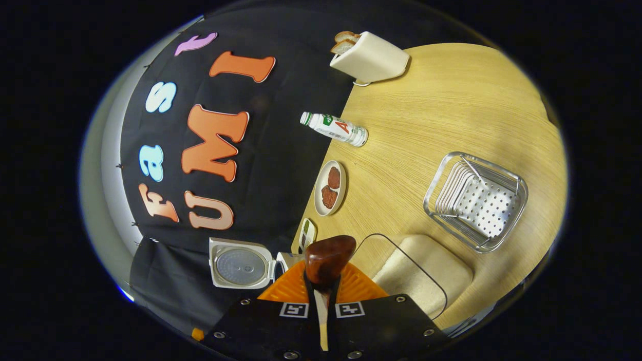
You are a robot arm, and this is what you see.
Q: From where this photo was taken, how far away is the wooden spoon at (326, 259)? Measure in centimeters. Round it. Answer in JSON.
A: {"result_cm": 8}
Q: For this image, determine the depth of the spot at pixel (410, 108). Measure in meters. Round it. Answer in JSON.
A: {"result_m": 0.29}
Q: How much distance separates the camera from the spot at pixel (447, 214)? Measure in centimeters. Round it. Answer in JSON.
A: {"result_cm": 18}
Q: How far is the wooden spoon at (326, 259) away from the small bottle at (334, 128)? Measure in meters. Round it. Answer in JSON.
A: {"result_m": 0.38}
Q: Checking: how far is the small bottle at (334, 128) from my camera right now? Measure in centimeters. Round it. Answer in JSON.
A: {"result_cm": 40}
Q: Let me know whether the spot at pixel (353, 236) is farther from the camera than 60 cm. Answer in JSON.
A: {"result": false}
